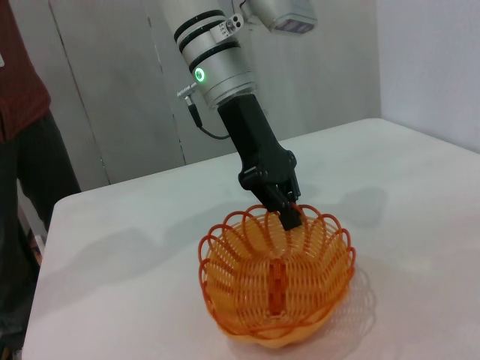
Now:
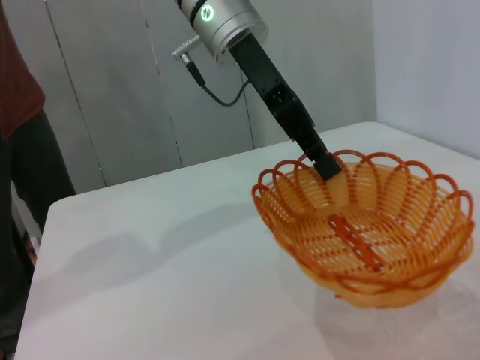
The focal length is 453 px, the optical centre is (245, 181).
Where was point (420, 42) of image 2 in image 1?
[422, 37]
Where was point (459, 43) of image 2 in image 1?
[461, 38]
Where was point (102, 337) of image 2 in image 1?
[108, 332]
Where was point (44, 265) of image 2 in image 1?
[51, 261]
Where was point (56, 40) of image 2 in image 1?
[59, 39]
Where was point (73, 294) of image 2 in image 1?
[80, 290]
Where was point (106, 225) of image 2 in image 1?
[111, 222]
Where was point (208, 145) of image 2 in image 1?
[212, 142]
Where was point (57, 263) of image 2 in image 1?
[63, 260]
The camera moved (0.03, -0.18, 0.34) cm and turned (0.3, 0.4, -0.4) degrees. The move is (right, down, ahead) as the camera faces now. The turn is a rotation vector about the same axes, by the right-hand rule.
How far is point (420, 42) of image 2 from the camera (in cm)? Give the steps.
In image 1: (422, 37)
Lens distortion: small
Without the rotation = (422, 37) rotated by (-0.3, -0.4, 0.4) degrees = (419, 41)
Shift in x = 419 - 420 = -1 px, too small to triangulate
Depth ≈ 72.6 cm
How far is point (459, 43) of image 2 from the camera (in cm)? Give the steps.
In image 1: (461, 38)
Lens distortion: small
Without the rotation = (461, 38) rotated by (-0.3, -0.4, 0.4) degrees = (458, 43)
Shift in x = 458 - 459 = -1 px, too small to triangulate
Depth ≈ 65.0 cm
